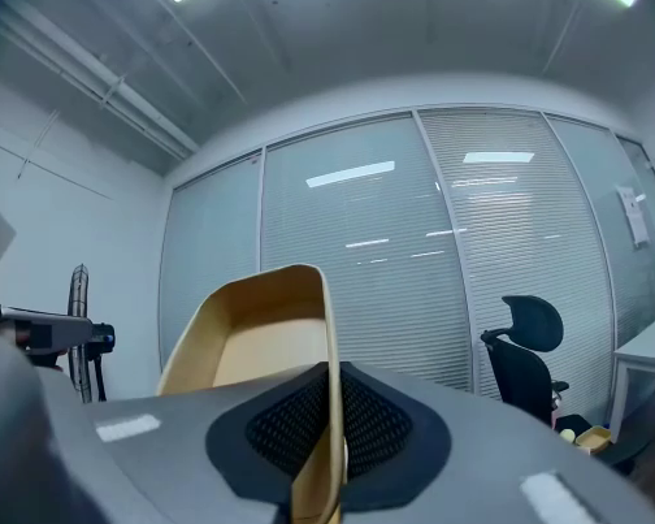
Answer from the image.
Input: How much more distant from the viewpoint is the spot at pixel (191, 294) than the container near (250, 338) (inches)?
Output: about 42.7 inches
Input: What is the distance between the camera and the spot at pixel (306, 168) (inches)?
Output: about 45.8 inches
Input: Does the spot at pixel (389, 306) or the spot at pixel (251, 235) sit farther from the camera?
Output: the spot at pixel (251, 235)
